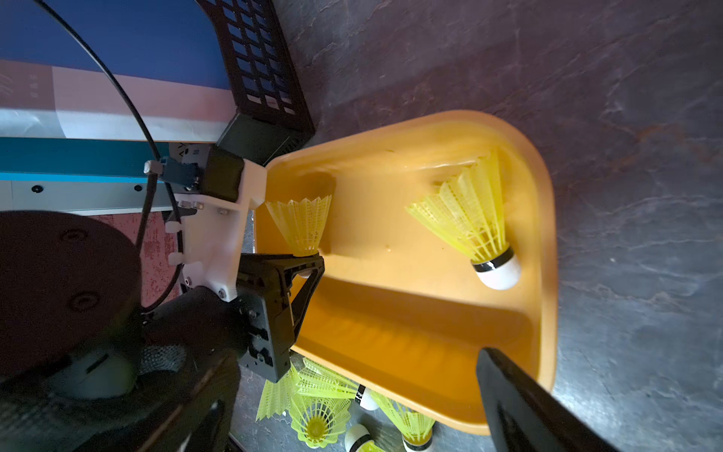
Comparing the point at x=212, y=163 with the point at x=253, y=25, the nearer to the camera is the point at x=212, y=163.
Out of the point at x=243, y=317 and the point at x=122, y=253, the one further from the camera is the point at x=243, y=317.
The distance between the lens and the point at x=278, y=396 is 298 mm.
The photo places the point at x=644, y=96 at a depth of 136 mm.
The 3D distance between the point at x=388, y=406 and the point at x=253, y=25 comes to 375 mm.
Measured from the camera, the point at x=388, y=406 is 184 mm away.
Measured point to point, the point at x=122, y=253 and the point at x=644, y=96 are 255 mm apart.
